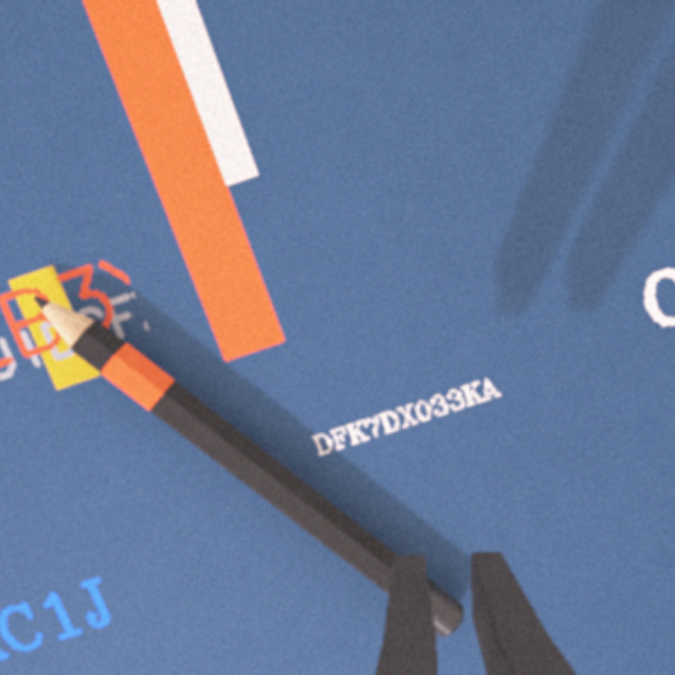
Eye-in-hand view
My camera shows the pencil; should I move up or down in this frame to point straight at it? Answer in a sentence.
In the wrist camera image, pointing straight at the pencil requires the gripper to move up.

distance gripper fingertips→the surface at 547,480? In inches, please. Answer in a sentence.
The surface at 547,480 lies roughly 1.7 inches from the fingertips.

The gripper tips — how far from the surface at 572,486? In inches, please. Answer in a sentence.
Distance from the claw tips to the surface at 572,486 is estimated at 1.8 inches.

Robot, how far are your fingertips from the surface at 440,7? In inches, please. Answer in a sentence.
Measured from the fingertips, the surface at 440,7 is 4.1 inches away.

